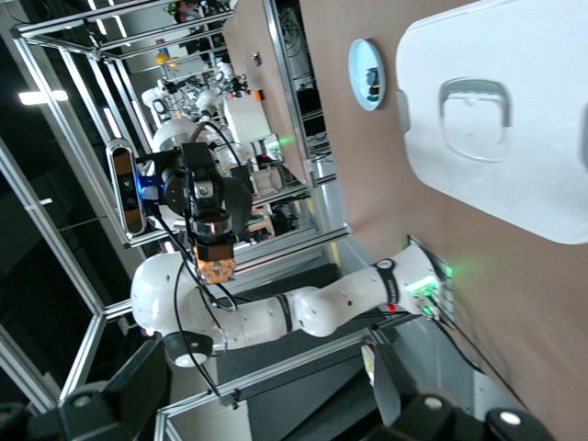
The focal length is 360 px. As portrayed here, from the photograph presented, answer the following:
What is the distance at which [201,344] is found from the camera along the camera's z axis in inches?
31.79

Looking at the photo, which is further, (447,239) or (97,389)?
(447,239)

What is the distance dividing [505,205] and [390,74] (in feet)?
1.877

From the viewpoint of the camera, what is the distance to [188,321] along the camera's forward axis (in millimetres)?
800

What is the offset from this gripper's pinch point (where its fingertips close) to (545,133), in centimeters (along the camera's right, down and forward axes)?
(24.1, -14.1, 16.1)

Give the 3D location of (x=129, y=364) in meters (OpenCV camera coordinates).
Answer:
(-0.060, 0.051, 0.127)

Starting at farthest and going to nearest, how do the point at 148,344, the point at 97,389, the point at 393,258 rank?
the point at 393,258 > the point at 148,344 > the point at 97,389

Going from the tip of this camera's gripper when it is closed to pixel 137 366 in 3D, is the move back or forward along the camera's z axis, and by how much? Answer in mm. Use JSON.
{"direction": "back", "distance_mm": 38}

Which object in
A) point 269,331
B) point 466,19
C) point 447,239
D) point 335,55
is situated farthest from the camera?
point 335,55

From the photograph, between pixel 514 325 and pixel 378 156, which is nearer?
pixel 514 325

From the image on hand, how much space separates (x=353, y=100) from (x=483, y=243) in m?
0.626

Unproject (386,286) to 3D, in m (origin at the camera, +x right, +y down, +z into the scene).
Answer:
(0.243, 0.174, 0.962)

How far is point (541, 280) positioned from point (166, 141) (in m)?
0.665

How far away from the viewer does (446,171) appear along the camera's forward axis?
0.496 meters

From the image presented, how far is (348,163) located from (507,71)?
3.411 ft

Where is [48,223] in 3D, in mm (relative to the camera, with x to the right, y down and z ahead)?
(-969, 7, 1375)

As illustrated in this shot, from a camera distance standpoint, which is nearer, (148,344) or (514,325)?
(148,344)

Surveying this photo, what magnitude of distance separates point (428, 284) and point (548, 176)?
66.8cm

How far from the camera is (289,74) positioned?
2032mm

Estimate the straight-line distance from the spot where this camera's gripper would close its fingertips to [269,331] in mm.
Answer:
792

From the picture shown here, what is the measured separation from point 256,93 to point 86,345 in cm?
215.9

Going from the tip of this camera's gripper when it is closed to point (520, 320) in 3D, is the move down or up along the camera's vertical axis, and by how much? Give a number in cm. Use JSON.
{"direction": "down", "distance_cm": 13.3}

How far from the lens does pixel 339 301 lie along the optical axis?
0.920 m

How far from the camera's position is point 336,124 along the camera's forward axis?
136.0cm

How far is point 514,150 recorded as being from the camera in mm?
367

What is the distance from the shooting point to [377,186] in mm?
1176

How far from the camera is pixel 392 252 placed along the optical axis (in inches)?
48.32
